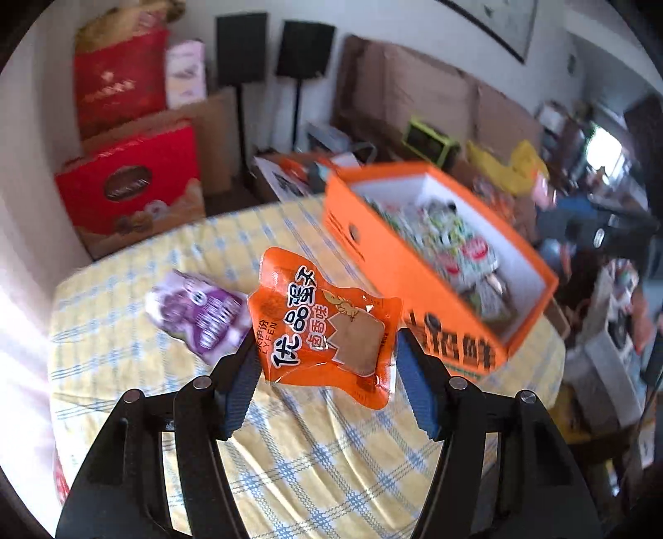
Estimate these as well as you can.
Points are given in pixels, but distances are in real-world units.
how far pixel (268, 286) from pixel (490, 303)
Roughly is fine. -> 0.24 m
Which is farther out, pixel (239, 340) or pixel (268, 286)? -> pixel (239, 340)
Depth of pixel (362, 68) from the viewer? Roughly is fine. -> 0.79 m
